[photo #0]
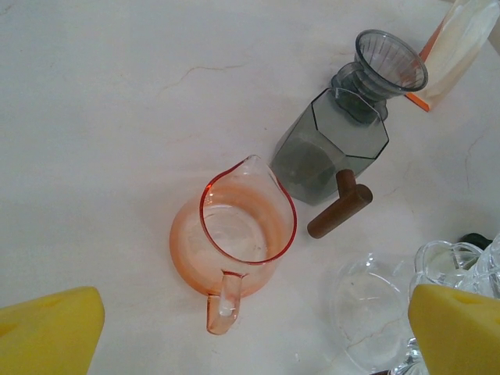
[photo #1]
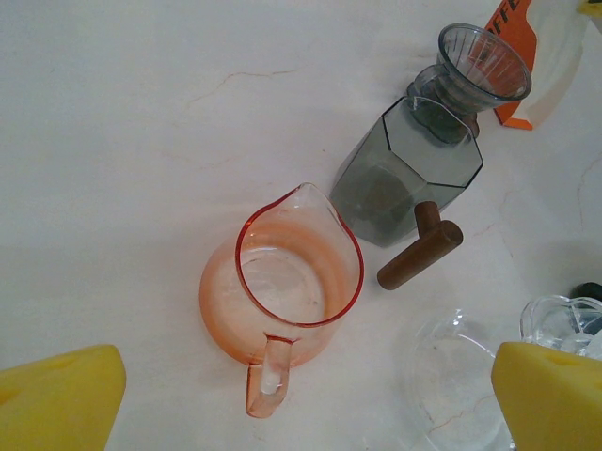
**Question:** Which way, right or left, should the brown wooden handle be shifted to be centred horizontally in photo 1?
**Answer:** Left.

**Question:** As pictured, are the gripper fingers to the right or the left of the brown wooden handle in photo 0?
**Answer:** Left.

